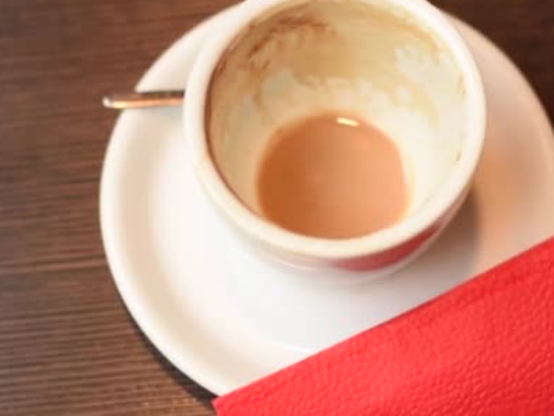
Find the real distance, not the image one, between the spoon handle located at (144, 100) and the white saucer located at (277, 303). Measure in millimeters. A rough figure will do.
80 millimetres
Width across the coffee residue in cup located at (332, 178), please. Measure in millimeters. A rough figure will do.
50 millimetres
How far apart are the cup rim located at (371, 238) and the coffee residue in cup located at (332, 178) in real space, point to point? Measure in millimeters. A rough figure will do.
81 millimetres
